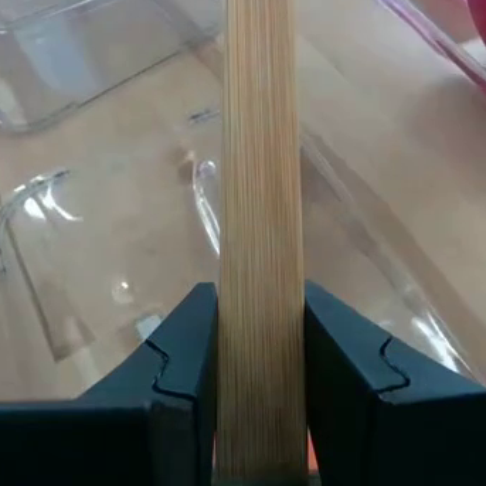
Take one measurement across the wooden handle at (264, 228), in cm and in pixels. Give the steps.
Physical span ≈ 1.6 cm
Edges: (221, 228), (301, 228)
Span in pixels = 301 - 221 = 80 px
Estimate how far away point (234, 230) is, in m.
0.092
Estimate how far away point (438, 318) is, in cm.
16.8
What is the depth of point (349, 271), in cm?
18.0
